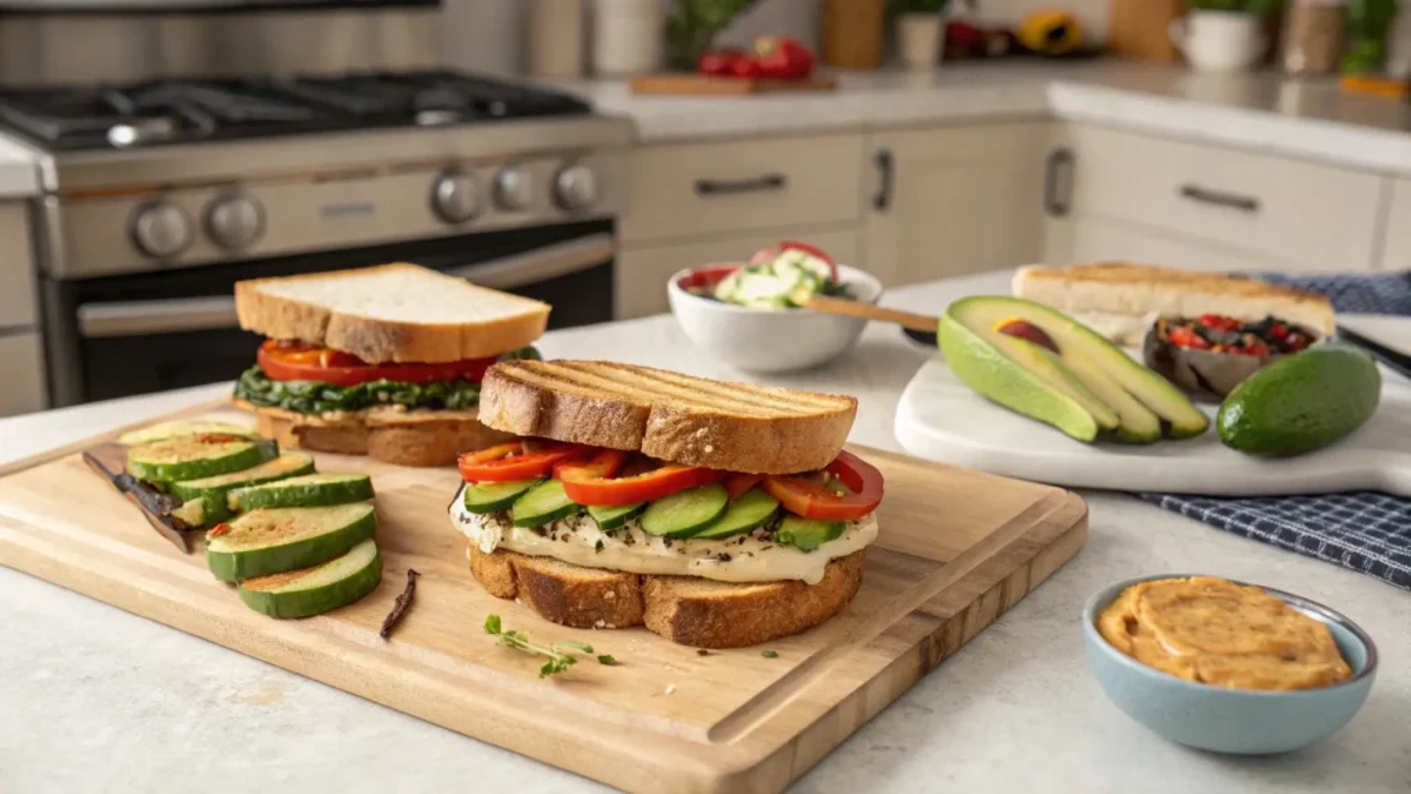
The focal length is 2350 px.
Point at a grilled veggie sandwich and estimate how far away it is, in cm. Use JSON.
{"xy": [666, 501], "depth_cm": 85.4}
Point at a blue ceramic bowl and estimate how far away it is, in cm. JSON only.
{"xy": [1224, 703], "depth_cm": 74.2}
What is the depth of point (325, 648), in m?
0.810
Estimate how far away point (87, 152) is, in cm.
147.7
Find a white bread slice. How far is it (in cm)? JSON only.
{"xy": [668, 600], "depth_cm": 83.4}
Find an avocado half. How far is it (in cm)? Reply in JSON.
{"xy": [1061, 375], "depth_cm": 101.0}
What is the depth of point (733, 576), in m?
0.840
